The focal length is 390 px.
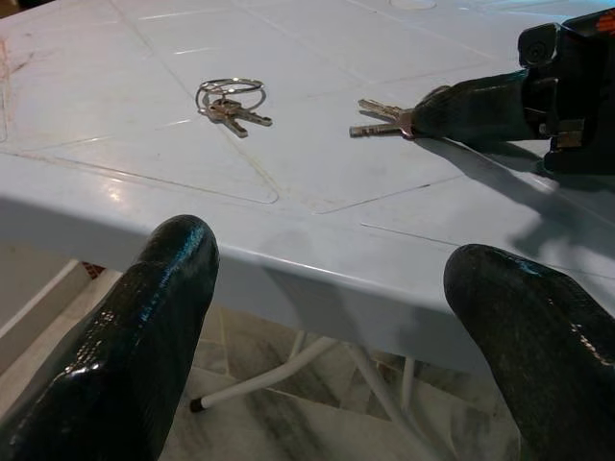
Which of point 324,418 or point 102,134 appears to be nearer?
point 102,134

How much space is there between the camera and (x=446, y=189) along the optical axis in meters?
0.186

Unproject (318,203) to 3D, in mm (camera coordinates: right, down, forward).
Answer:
(5, -13, 182)

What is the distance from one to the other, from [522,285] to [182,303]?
6.6cm

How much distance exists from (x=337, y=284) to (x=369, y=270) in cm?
1.4

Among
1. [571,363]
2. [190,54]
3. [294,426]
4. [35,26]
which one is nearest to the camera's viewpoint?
[571,363]

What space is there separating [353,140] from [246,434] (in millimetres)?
772

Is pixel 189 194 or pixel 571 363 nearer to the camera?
pixel 571 363

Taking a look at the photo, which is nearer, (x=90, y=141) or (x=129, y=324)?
(x=129, y=324)

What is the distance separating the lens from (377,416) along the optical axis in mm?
816

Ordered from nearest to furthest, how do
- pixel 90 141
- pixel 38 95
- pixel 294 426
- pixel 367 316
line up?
pixel 367 316
pixel 90 141
pixel 38 95
pixel 294 426

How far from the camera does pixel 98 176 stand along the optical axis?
20.1cm

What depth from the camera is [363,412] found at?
0.823 meters

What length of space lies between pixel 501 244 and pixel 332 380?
0.773m

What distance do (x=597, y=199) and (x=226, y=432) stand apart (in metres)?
0.826

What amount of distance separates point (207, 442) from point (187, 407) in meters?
0.082

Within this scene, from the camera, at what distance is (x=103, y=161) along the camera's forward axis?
0.210 m

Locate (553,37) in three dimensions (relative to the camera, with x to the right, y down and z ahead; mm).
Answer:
(89, -70, 140)

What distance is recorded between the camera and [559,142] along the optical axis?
0.525 ft

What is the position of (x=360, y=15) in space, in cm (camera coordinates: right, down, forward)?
(5.0, -20.4, 37.0)

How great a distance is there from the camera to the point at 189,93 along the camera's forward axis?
0.262m

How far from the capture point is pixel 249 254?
16.1 centimetres

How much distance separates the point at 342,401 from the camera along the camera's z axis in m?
0.835
